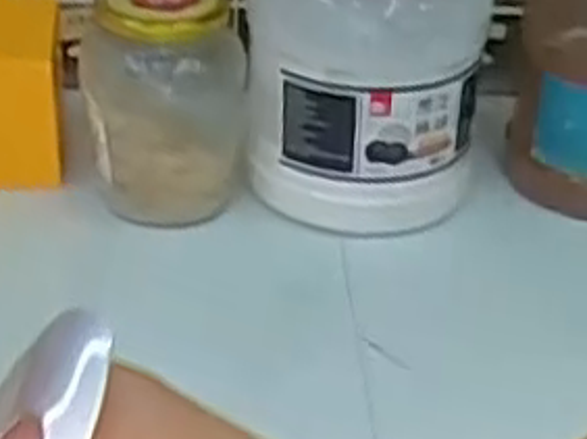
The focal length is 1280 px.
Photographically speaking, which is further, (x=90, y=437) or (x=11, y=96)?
(x=11, y=96)

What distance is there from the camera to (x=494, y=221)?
2.742 feet

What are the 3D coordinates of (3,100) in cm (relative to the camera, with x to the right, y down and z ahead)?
(-18.8, -7.7, 85.1)

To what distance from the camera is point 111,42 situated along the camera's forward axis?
77.2 cm

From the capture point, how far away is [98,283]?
33.70 inches

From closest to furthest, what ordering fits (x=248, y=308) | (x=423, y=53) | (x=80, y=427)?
(x=80, y=427) < (x=423, y=53) < (x=248, y=308)

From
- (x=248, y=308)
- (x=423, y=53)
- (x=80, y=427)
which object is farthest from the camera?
(x=248, y=308)

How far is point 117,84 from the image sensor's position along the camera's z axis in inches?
30.63

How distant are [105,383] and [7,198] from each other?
0.66 meters

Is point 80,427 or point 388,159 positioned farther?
point 388,159

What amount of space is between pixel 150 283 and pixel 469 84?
0.809ft

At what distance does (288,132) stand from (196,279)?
4.69 inches

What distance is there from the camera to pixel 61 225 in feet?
2.77

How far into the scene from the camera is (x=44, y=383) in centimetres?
20.6

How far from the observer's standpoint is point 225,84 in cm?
81.5

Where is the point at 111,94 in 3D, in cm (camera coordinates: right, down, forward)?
(-10.9, -7.5, 78.0)

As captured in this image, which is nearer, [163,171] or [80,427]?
[80,427]

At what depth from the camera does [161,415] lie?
0.696 feet

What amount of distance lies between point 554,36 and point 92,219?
1.065ft

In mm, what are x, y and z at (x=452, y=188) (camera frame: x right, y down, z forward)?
(103, -20, 823)

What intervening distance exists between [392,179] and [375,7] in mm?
113

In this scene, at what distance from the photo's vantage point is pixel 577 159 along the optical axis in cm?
84.1

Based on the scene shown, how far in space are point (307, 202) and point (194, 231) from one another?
0.247ft
